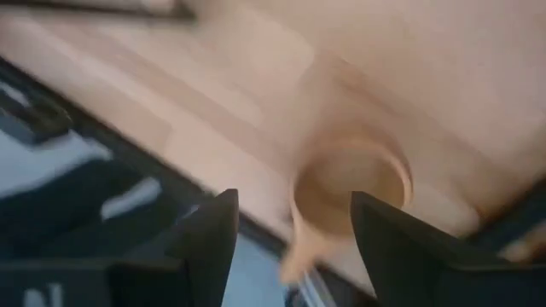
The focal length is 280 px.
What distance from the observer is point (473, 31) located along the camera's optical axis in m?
0.21

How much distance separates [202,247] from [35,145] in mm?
315

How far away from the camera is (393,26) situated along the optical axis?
21.7 centimetres

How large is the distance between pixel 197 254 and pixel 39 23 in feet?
1.17

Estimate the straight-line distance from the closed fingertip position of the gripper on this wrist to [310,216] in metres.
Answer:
0.14

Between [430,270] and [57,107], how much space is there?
37.6 centimetres

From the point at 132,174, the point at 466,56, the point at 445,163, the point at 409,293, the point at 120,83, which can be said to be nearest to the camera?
the point at 409,293

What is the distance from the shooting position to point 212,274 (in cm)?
7.6

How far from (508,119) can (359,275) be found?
8.32 inches

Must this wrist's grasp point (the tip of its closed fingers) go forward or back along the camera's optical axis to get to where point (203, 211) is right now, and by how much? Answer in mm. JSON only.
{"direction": "back", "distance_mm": 27}

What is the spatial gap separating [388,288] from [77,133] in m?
0.36

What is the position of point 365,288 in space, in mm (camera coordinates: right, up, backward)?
(109, -158, -324)

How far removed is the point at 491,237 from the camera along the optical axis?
0.807 ft

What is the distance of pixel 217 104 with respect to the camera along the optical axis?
0.908 feet

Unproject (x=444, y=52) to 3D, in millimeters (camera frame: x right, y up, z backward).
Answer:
(134, 77, -216)

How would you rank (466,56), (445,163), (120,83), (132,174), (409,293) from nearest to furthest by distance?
(409,293)
(466,56)
(445,163)
(120,83)
(132,174)

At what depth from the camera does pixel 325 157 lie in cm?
26.8

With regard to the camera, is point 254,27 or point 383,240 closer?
point 383,240

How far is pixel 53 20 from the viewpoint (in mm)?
286

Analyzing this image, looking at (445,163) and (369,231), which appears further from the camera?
(445,163)

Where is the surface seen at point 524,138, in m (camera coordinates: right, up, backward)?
(0.204, 0.011, -0.225)

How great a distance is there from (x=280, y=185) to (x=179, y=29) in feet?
0.59

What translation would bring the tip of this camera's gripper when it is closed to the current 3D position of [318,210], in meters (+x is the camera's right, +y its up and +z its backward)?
(0.032, -0.034, -0.145)

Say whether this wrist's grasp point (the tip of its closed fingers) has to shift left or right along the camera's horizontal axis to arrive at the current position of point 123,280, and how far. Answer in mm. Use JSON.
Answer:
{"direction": "left", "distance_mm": 30}

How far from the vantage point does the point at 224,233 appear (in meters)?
0.09

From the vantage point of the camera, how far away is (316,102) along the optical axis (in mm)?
254
